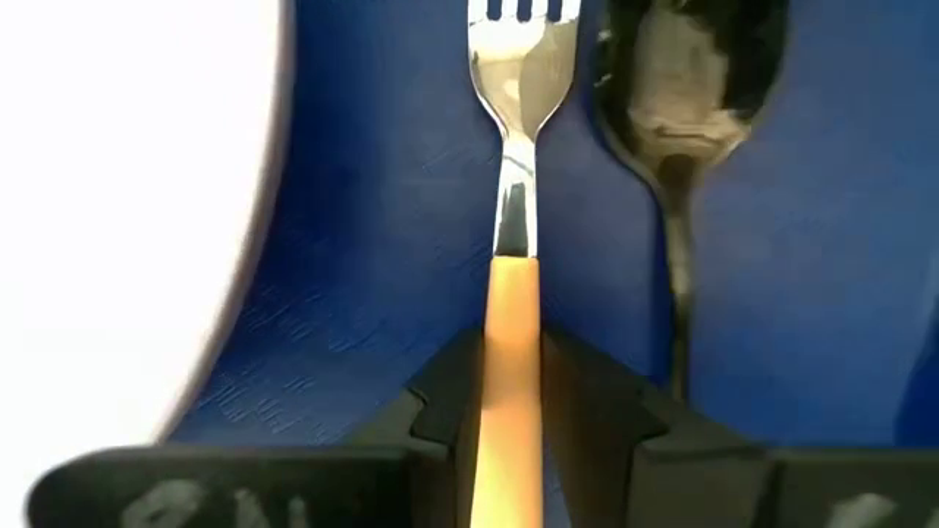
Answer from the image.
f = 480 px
If this photo were flipped top-to-bottom, which side of the spoon at pixel (x=690, y=50) would the fork at pixel (x=523, y=50) be on: right or left?
A. left B. right
A
If the fork at pixel (x=523, y=50) is nudged a bit to the right in the camera view, does the horizontal gap between it and the spoon at pixel (x=690, y=50) shrink?
A. no B. yes
B
